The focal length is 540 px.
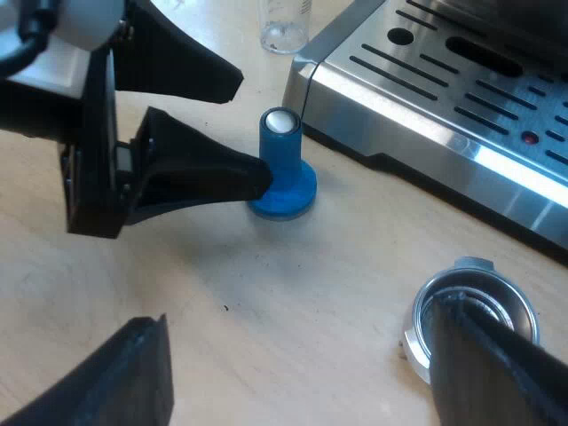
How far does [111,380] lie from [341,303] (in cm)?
25.4

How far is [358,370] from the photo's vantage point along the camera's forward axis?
30.9 centimetres

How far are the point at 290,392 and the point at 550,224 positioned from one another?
0.596 ft

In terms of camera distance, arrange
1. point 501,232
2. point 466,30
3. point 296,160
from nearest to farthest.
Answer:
point 296,160 < point 501,232 < point 466,30

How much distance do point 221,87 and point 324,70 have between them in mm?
79

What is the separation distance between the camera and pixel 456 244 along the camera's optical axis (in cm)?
35.8

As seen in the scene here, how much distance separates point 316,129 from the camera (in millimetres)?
388

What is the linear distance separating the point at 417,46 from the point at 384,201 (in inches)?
4.35

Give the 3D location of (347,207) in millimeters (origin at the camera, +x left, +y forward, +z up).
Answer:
(-38, 371, 11)

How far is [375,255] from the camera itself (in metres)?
0.352

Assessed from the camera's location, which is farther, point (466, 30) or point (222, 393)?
point (466, 30)

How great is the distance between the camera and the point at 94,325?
12.58 inches

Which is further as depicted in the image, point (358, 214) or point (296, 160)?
point (358, 214)

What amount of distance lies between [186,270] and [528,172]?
0.705 ft

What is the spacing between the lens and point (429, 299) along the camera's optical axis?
271 millimetres

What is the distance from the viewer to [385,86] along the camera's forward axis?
1.169ft

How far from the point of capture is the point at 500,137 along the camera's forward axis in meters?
0.335

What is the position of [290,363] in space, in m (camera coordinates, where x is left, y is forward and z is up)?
(0.001, 0.310, -0.081)

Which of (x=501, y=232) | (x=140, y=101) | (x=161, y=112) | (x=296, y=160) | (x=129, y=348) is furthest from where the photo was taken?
(x=140, y=101)

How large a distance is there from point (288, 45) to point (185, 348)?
0.870ft

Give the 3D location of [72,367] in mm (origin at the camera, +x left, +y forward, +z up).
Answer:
(123, 305, -81)

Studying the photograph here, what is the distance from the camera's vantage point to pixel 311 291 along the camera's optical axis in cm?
33.6
